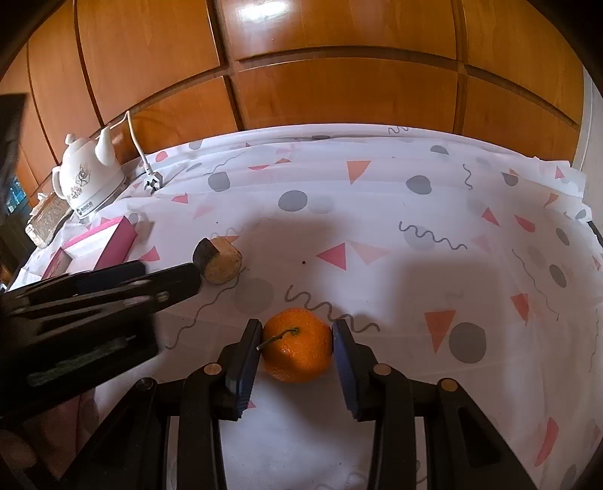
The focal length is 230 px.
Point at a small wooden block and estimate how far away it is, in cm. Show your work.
Position in the image: (216, 259)
Endpoints: (199, 242), (234, 277)
Size in pixels = √((234 − 199)² + (277 − 242)²) = 49 px
True size ≈ 3.7 cm
Distance = focal length × true size ÷ size in pixels = 230 × 3.7 ÷ 49 = 17.4 cm
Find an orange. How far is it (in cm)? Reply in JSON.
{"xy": [296, 358], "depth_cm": 10.5}
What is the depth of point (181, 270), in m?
0.115
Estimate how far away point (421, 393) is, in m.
0.066
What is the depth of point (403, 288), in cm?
15.3
